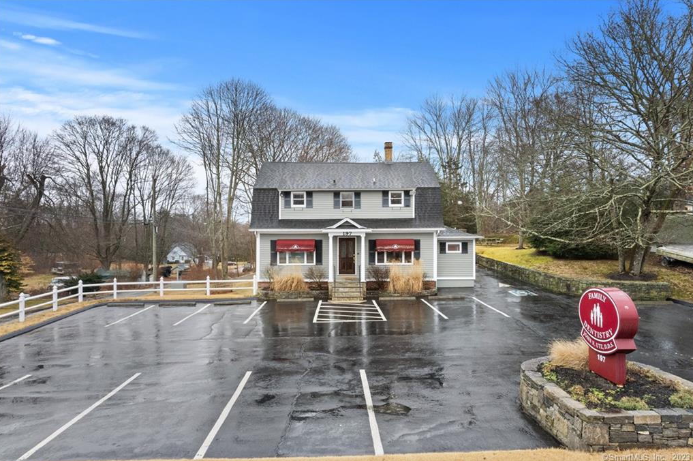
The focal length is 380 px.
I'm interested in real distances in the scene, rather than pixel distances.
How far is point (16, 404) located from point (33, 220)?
2666 cm

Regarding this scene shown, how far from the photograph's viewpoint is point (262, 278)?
19940 millimetres

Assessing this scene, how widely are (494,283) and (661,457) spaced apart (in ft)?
59.3

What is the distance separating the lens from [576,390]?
5.62 metres

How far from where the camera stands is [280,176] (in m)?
22.4

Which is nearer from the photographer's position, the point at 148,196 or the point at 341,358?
the point at 341,358

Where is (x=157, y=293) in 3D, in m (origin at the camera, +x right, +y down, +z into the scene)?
(-10.42, 3.48, 20.85)

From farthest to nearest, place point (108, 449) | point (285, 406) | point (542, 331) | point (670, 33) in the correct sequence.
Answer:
point (670, 33) > point (542, 331) > point (285, 406) > point (108, 449)

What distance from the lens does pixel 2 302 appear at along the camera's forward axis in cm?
2017

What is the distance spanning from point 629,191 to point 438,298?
10076mm

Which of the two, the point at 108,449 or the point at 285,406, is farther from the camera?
the point at 285,406

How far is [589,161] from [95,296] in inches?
1019

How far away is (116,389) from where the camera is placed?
24.8 feet

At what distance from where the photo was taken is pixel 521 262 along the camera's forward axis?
25.0 m

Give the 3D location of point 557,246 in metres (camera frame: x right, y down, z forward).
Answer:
(12.80, 0.97, 22.92)

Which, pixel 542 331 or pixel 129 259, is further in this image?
pixel 129 259

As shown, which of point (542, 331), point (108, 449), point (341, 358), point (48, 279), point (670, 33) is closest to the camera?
point (108, 449)

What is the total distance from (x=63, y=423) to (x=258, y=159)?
30244 mm

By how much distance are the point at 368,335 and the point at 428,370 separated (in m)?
3.30

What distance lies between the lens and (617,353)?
579cm

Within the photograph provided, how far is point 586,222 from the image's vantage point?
20.9 meters

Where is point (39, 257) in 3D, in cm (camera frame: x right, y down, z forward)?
(-2657, 233, 3262)

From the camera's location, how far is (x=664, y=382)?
598 centimetres
